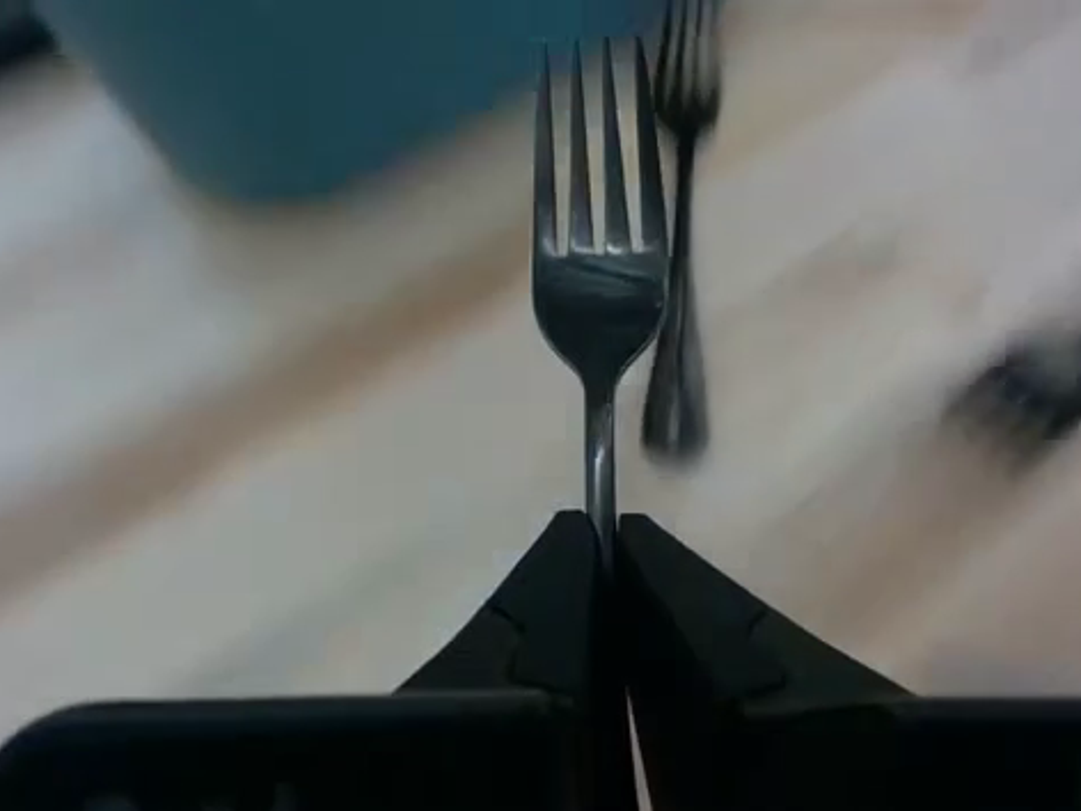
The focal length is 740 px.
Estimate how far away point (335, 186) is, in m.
0.238
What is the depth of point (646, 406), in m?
0.200
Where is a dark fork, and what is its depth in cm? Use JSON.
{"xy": [690, 60], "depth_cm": 27.3}
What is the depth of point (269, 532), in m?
0.190
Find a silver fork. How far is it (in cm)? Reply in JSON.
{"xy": [598, 282], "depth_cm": 11.3}
